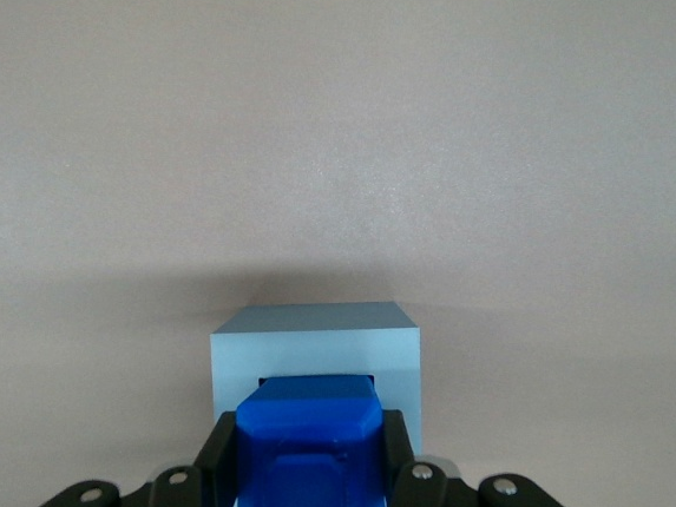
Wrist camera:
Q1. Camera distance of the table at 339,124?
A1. 27 cm

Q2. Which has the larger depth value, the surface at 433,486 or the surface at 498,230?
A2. the surface at 498,230

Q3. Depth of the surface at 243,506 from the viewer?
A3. 13 cm

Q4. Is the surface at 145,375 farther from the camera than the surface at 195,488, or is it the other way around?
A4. the surface at 145,375

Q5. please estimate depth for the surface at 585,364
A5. 28 cm

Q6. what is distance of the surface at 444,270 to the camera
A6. 27 cm

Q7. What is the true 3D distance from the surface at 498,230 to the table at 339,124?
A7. 11 cm

